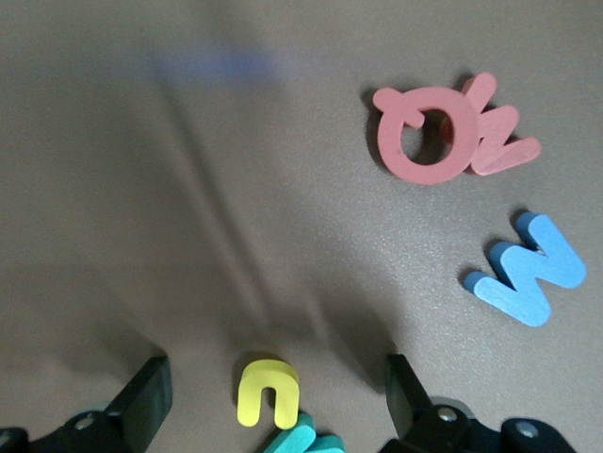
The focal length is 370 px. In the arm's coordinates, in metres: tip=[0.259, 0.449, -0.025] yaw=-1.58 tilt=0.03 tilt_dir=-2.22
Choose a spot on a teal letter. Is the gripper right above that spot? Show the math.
Teal letter: pixel (303, 439)
Where the gripper would land: (279, 360)
Offset right in the image ≈ 0.010 m
Offset up in the image ≈ -0.019 m
Image right, in the arm's axes = (cos(yaw), sin(yaw)) = (cos(-1.58), sin(-1.58)) = (-0.009, -1.000)
Image up, in the arm's axes = (-sin(yaw), cos(yaw)) = (1.000, -0.009)
Move = offset right × image right + offset up × image up = 0.010 × (-0.009, -1.000) + (-0.019) × (1.000, -0.009) = (-0.019, -0.010) m
New position = tip + move = (0.259, 0.449) + (-0.019, -0.010) = (0.240, 0.439) m
Length of the move = √((-0.019)² + (-0.010)²) = 0.021 m
Lined up (within 0.02 m)? 0.021 ≥ 0.02, so no
